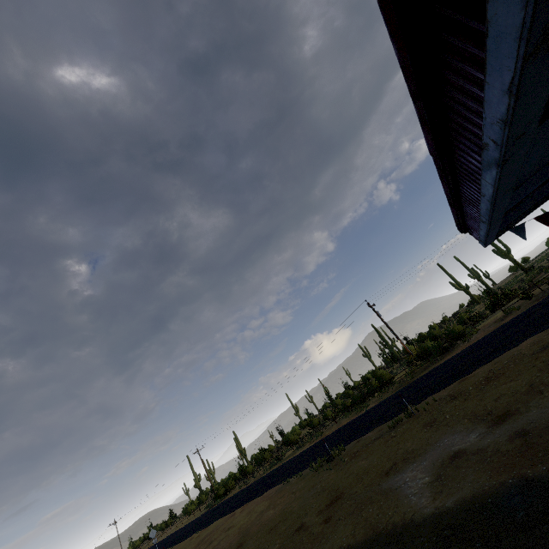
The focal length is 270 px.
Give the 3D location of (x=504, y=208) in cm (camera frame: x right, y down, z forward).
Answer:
(335, -95, 399)

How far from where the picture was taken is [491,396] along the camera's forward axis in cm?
998

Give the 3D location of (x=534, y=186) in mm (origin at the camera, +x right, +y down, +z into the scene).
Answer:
(4501, -1520, 4746)

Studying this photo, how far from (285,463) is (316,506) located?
2074 centimetres

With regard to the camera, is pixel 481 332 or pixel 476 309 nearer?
pixel 481 332

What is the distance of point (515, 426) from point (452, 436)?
2.40 meters

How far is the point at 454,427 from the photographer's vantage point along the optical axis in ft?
32.0

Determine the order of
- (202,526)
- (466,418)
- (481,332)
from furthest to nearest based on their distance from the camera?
(202,526)
(481,332)
(466,418)

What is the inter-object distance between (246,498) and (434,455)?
2315 centimetres

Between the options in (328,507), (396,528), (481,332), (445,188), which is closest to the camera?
(445,188)

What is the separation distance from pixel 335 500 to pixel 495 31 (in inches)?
564

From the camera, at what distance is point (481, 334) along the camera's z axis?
22.2m

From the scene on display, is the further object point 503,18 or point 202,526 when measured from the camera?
point 202,526

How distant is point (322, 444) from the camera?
79.6 feet

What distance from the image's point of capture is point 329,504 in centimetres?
1112

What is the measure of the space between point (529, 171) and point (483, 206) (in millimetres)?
1543

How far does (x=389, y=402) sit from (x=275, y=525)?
12349mm

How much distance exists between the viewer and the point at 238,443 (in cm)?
6238

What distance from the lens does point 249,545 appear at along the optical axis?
518 inches

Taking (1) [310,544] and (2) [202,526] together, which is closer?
(1) [310,544]

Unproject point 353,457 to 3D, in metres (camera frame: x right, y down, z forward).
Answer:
(4.18, 9.64, 14.45)

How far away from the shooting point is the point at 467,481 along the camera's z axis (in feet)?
21.7

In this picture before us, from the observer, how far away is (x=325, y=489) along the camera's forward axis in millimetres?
13078
